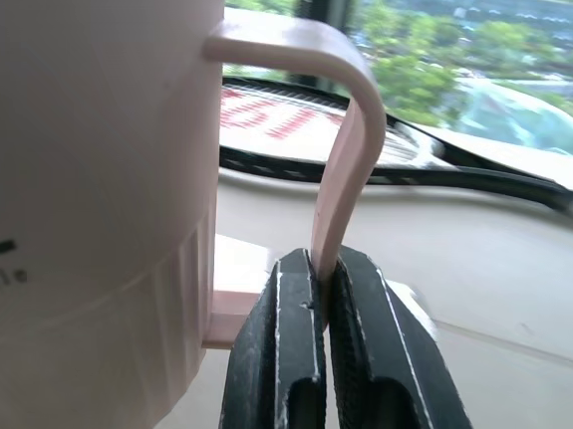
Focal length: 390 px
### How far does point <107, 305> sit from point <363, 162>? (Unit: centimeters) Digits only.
5.4

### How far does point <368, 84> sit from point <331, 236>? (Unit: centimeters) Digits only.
3.0

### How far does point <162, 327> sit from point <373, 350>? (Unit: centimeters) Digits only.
4.6

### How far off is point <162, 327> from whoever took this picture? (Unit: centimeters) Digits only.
8.4

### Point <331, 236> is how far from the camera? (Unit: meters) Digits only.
0.078

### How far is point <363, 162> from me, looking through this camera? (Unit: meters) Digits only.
0.069

